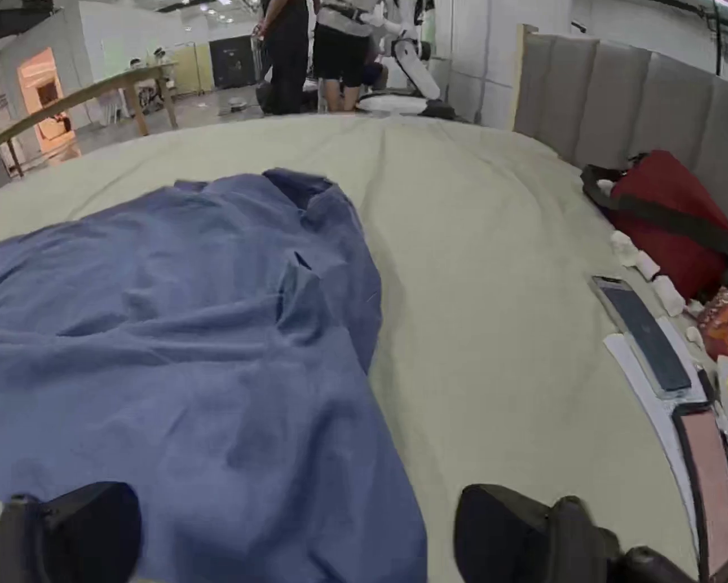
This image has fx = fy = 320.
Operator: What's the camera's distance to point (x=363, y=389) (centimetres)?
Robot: The camera is 15.6 cm from point (x=363, y=389).
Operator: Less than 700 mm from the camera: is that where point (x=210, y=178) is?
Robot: yes
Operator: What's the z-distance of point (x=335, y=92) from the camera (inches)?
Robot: Close to 84.0 in.
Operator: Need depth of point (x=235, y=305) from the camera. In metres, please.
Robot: Maybe 0.192 m.
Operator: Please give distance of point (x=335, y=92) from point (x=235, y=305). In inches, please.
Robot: Approximately 96.6 in.
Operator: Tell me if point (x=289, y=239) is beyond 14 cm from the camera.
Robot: yes
